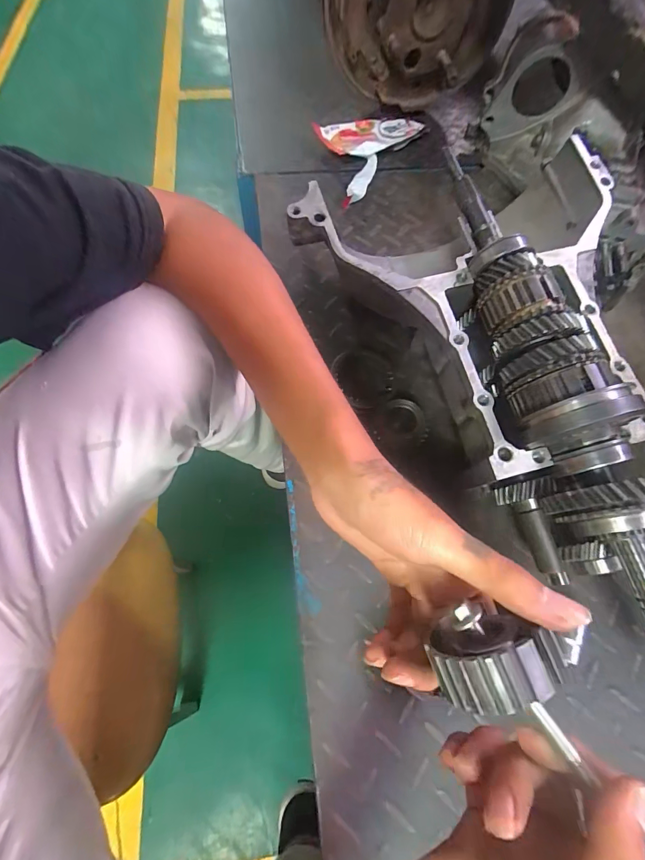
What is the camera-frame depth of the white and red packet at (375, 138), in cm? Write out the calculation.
Edges: (319, 140), (424, 129)
Real size across the view ~ 16.6 cm
Apparent size = sqrt((424 - 319)**2 + (140 - 129)**2) = 106 px
Focal length ~ 380 px
Depth = focal length * real size / apparent size = 380 * 16.6 / 106 = 59.5 cm
